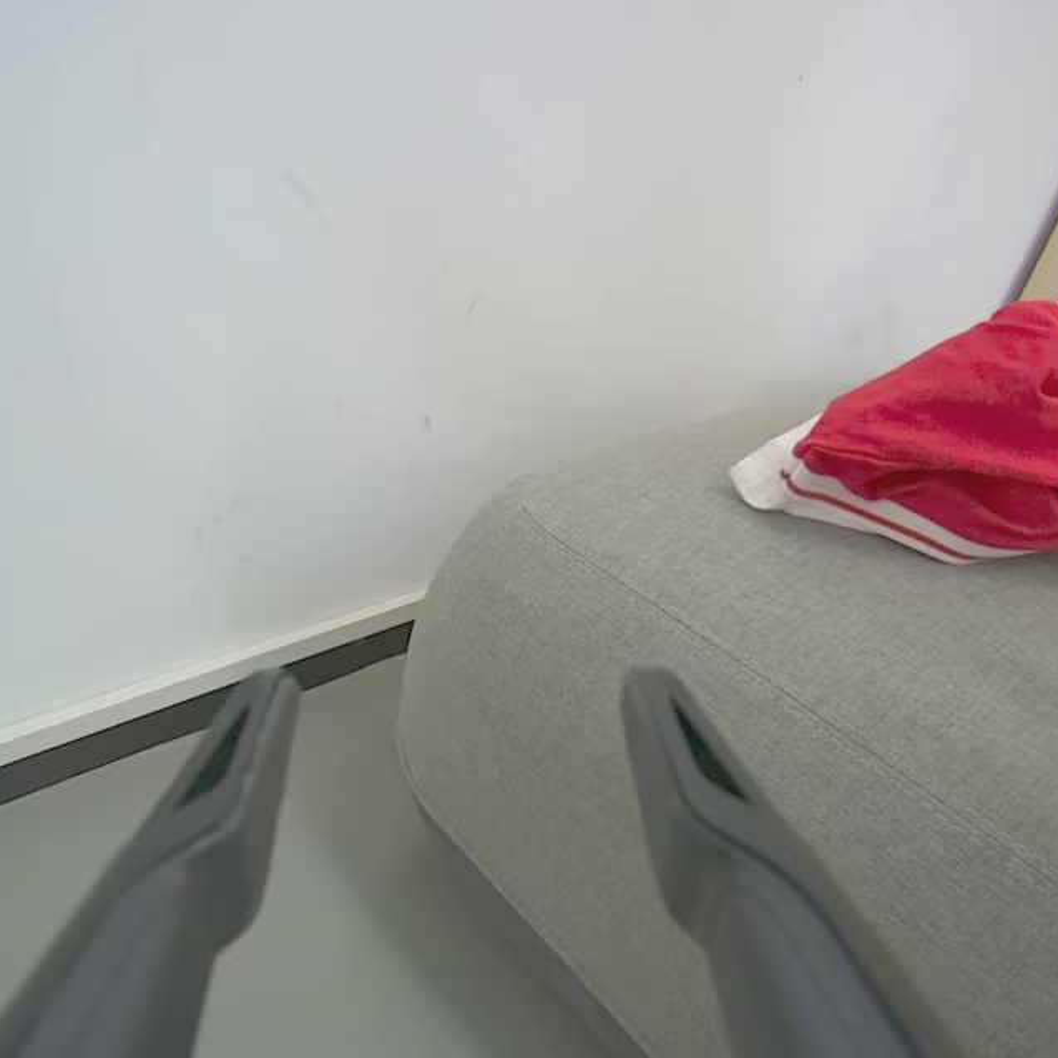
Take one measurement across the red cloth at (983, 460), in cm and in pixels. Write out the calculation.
Real span: about 10.5 cm
Edges: (924, 352), (1031, 549)
Span in the image = sqrt((1031 - 924)^2 + (549 - 352)^2) = 224 px
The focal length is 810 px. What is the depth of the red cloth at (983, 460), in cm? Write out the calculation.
Distance from the camera = focal length * real span / span in the image = 810 * 10.5 / 224 = 38.0 cm
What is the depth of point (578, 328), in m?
0.75
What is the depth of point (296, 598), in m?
0.72
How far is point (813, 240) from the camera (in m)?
0.91
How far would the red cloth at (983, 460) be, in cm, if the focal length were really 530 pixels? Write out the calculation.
Distance from the camera = focal length * real span / span in the image = 530 * 10.5 / 224 = 24.8 cm
